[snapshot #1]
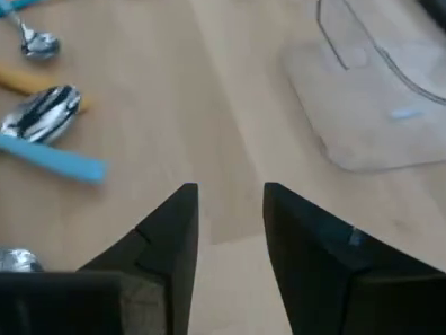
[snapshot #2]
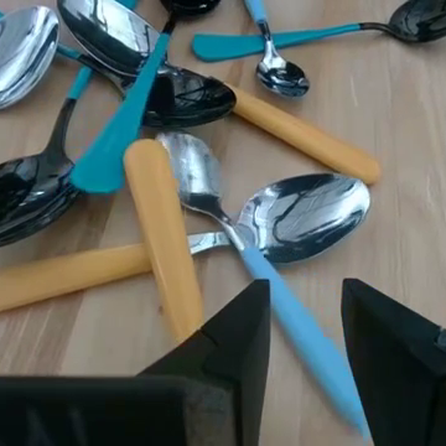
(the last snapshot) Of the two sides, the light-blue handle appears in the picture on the right.
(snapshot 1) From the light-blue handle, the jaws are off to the right as seen in the photo.
